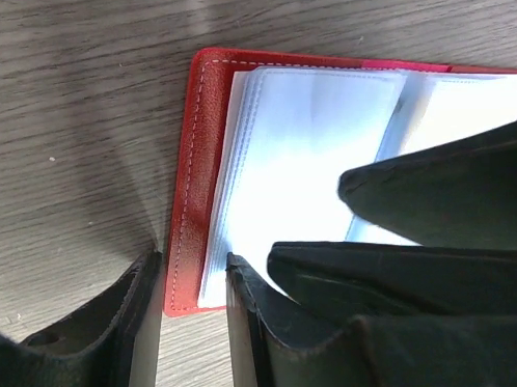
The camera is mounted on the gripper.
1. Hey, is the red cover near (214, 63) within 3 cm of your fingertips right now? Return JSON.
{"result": false}
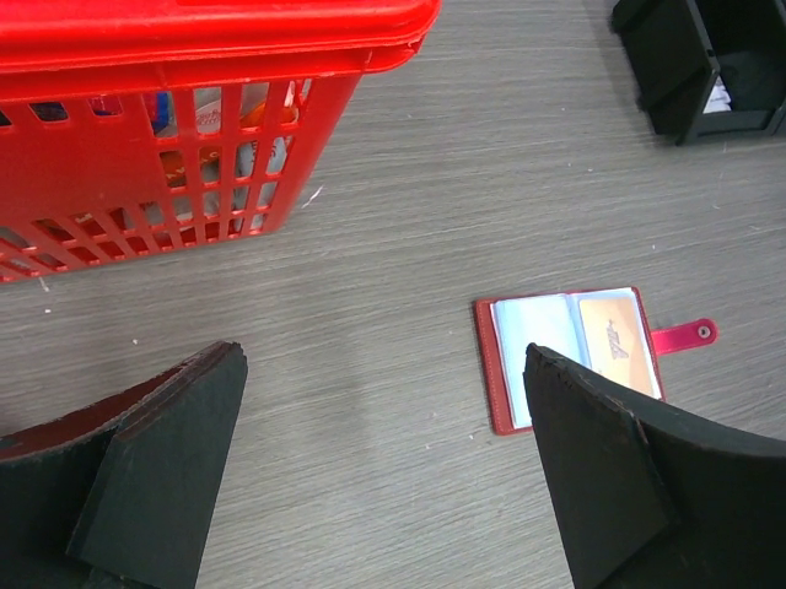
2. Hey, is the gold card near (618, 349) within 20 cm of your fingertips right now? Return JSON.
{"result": false}
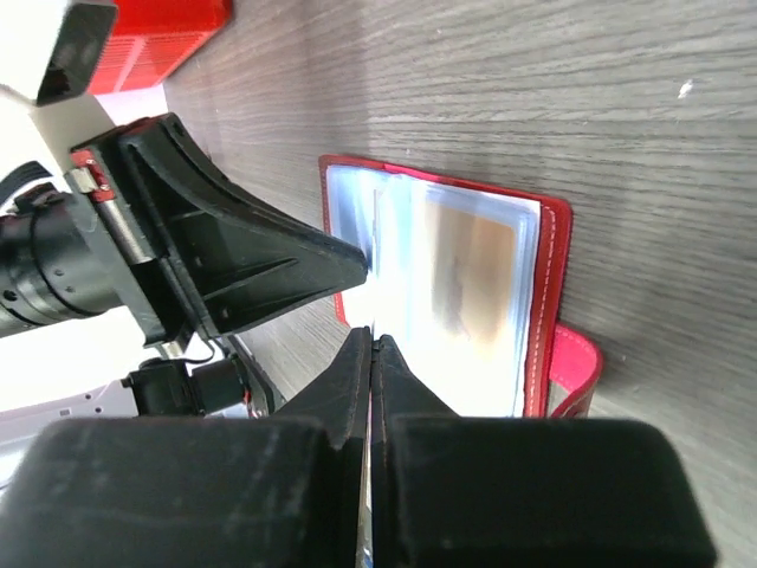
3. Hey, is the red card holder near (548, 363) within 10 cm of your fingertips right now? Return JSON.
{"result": true}
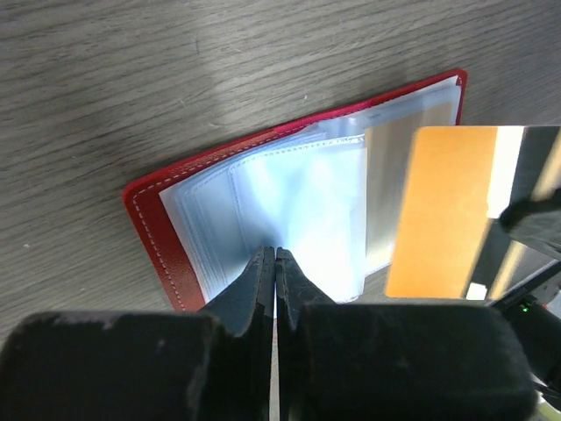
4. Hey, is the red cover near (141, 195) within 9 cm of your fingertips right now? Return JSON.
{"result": true}
